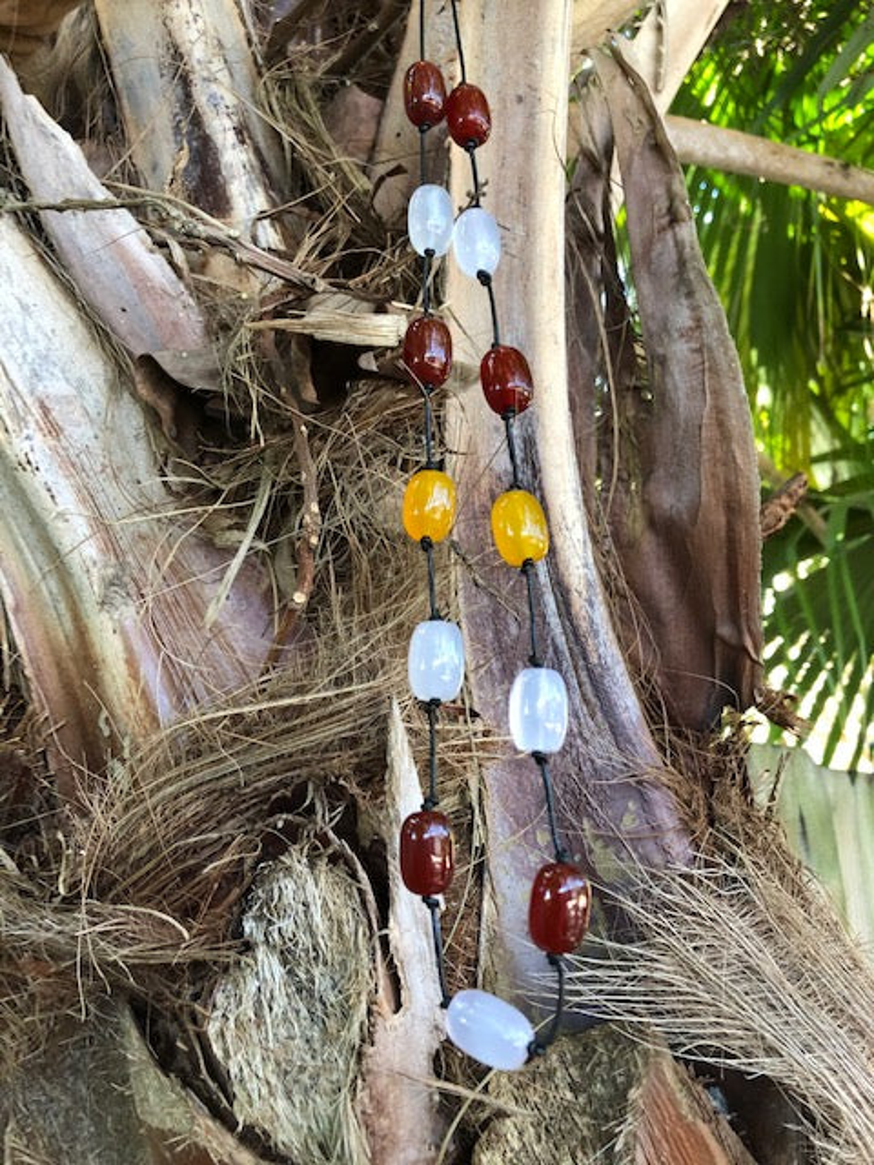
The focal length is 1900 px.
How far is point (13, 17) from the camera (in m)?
0.725
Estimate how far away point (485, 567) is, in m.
0.635
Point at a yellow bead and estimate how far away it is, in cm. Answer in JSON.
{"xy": [519, 526], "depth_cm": 59.9}
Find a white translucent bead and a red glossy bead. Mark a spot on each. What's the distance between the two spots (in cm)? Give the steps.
White translucent bead: pixel (538, 710), depth ≈ 58.3 cm
Red glossy bead: pixel (559, 907), depth ≈ 55.7 cm
Offset across the image ≈ 5.6 cm
Depth offset = 58.3 - 55.7 = 2.6 cm
Total distance = sqrt(offset across the image^2 + depth offset^2) = sqrt(5.6^2 + 2.6^2) = 6.2 cm
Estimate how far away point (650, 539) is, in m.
0.667
